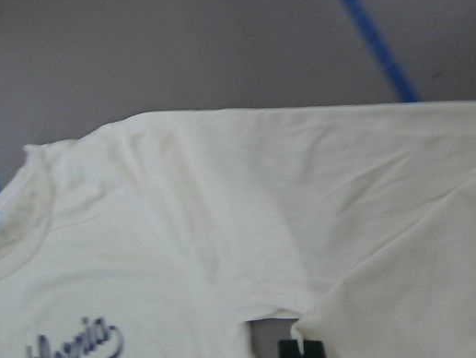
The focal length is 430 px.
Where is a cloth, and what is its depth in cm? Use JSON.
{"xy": [396, 224], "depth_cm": 26.1}
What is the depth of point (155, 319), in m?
0.324
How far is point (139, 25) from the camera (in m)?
0.355
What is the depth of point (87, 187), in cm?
36.5
